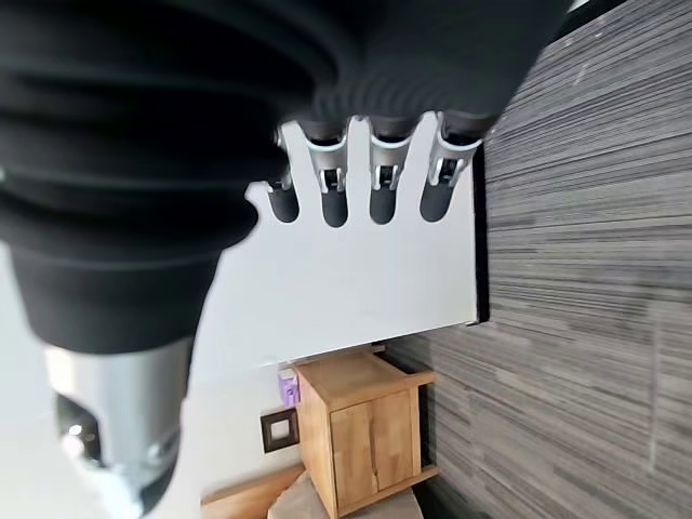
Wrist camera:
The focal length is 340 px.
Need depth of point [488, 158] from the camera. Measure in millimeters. approx. 748 mm
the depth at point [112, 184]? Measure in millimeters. approx. 50 mm
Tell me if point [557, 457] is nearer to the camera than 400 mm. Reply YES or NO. NO
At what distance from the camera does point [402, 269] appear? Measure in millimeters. approx. 700 mm
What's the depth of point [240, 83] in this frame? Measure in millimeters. approx. 53 mm
